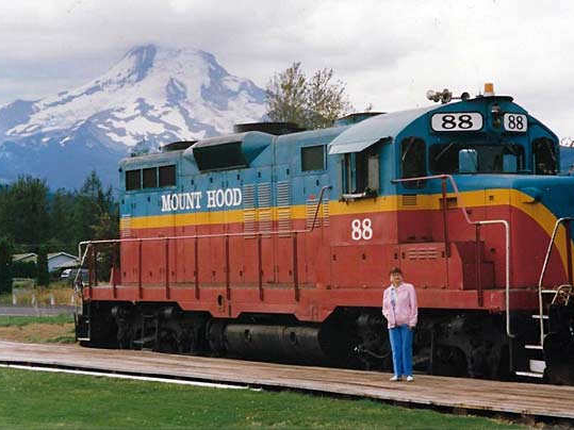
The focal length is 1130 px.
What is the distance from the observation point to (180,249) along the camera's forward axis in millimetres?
22384

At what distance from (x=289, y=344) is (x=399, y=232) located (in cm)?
382

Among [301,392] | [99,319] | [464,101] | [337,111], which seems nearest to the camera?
[301,392]

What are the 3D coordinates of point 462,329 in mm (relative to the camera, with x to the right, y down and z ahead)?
(2474, 1612, 15888)

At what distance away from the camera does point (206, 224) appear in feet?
71.9

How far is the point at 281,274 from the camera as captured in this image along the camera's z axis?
65.1 feet

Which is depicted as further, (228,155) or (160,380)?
(228,155)

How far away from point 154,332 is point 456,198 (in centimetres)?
911

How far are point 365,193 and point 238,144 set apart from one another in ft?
14.9

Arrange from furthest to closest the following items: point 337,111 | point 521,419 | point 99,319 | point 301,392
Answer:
point 337,111 > point 99,319 > point 301,392 > point 521,419

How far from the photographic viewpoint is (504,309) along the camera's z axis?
15.2m

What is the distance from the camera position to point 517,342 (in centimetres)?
1517

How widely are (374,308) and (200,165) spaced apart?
5918 mm

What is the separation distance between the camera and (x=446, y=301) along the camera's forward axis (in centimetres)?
1583

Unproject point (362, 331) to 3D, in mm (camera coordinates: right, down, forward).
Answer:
(1197, 1846, 17870)

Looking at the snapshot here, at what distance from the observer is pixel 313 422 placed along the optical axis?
37.4 ft

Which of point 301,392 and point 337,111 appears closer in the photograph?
point 301,392

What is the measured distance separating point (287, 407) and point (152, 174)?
11673 mm

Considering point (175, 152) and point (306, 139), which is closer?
point (306, 139)

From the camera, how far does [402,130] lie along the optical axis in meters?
16.4

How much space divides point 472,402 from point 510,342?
10.3 feet

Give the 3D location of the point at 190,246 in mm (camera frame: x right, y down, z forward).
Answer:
(-1896, 615, 22102)

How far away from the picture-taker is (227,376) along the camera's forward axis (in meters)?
15.8
